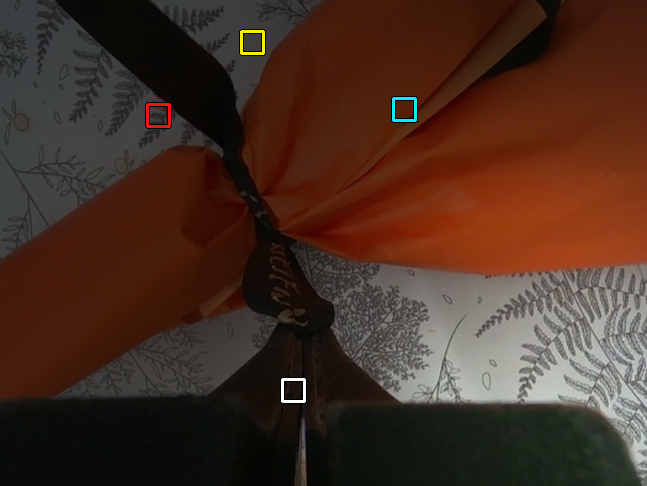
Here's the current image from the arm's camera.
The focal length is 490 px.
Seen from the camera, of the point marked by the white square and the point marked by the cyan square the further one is the point marked by the cyan square.
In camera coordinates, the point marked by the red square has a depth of 236 mm.
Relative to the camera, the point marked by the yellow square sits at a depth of 231 mm.
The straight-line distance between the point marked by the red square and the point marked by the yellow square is 57 mm.
